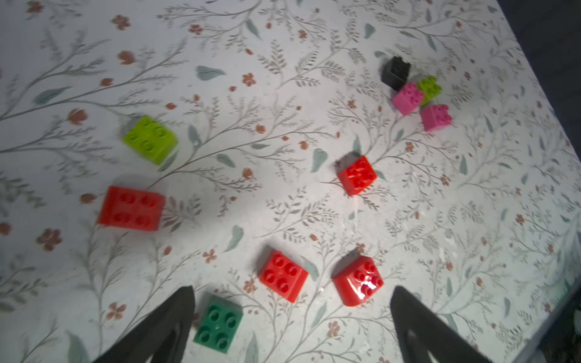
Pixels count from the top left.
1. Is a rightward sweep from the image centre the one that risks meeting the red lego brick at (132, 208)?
No.
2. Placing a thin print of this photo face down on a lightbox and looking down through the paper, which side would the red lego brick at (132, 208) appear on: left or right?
Right.
